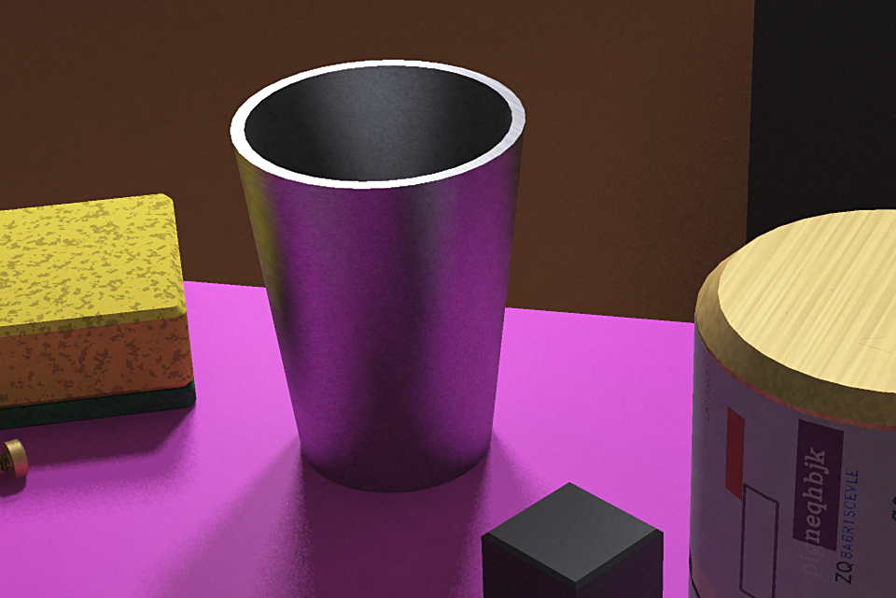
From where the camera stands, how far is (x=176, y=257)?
0.59 m

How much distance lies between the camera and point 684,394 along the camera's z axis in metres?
0.58

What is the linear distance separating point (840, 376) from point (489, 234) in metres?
0.15

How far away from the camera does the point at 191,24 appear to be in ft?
7.97

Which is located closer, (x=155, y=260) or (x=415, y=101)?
(x=415, y=101)

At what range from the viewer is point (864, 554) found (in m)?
0.38

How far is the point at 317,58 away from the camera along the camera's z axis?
233.9 cm

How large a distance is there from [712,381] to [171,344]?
210 millimetres

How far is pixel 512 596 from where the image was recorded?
1.575 ft

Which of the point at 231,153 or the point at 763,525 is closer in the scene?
the point at 763,525

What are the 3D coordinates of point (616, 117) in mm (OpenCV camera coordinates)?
(166, -179, 2189)

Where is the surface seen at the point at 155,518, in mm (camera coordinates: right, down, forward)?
(-71, 53, 537)

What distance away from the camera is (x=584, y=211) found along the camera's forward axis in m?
2.02

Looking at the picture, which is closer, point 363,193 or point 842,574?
point 842,574

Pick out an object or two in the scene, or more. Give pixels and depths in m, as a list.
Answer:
- cup [385,260]: 0.500 m

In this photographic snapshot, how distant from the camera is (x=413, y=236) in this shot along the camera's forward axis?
498 millimetres

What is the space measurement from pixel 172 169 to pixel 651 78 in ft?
1.65

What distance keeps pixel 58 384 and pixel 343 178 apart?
91 millimetres
